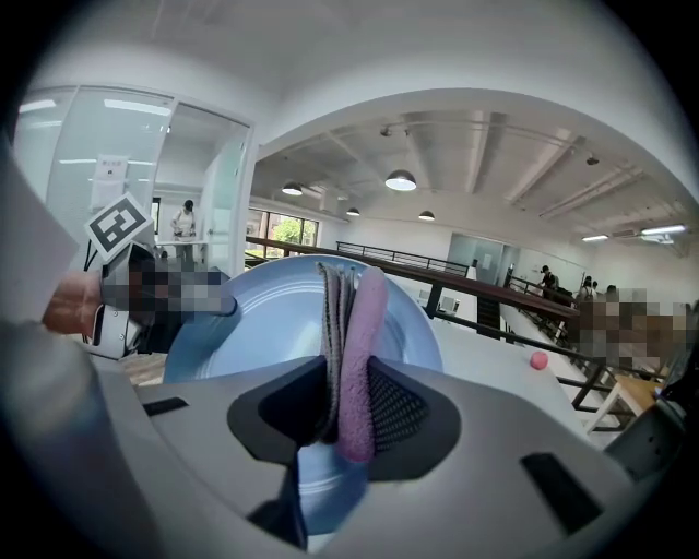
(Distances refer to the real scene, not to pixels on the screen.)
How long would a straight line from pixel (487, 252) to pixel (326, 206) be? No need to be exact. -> 19 feet.
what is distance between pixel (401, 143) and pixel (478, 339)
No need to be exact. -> 14 feet.
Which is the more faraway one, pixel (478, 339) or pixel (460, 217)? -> Pixel (460, 217).
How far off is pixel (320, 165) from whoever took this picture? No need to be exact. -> 16 feet.
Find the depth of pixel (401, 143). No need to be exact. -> 11 feet.
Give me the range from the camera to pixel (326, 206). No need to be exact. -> 16 feet.
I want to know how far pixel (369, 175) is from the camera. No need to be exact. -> 17 feet.
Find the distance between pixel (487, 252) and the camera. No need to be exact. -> 16 feet.
